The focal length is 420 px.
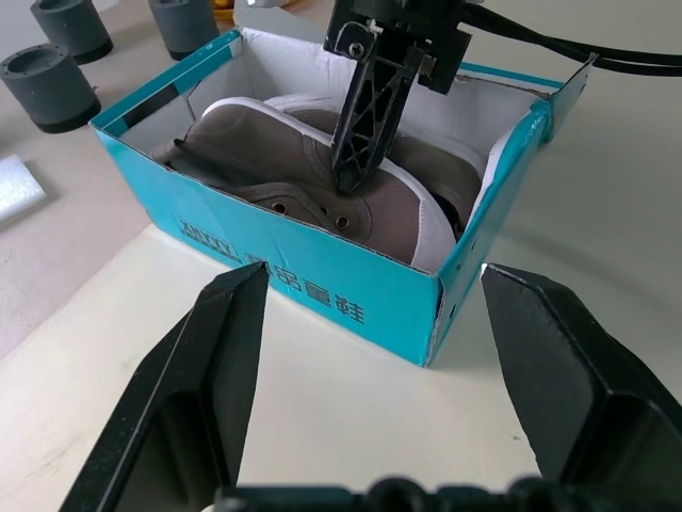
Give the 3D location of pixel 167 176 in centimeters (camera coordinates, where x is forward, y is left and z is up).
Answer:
(21.8, 9.0, 4.2)

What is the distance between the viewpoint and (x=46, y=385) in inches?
9.46

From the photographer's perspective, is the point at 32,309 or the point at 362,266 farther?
the point at 32,309

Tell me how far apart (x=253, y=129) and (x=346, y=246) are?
12.5 cm

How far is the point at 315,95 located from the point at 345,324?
0.557 ft

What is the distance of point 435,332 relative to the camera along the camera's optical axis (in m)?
0.193

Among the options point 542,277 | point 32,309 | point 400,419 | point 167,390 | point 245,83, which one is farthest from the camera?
point 245,83

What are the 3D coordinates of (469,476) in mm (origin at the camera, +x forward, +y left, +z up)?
(192, -60, -101)

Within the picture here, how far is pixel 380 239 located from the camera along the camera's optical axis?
0.760 feet

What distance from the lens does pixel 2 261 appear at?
30.0 cm

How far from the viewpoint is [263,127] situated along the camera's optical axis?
0.255 meters

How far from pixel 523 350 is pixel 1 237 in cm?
37.6

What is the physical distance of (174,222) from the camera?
0.888 ft

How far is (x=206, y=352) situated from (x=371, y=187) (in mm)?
185

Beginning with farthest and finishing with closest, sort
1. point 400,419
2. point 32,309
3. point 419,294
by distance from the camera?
point 32,309 > point 400,419 > point 419,294

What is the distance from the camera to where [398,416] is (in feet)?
0.692

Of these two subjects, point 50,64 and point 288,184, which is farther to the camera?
point 50,64

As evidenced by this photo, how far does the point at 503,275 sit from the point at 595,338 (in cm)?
2.8

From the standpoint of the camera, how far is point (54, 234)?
12.32 inches

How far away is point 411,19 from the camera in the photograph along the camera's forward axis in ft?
0.613

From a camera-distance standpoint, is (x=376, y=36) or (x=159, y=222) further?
(x=159, y=222)

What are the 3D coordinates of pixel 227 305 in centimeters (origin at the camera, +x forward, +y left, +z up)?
(7.5, 2.0, -0.9)
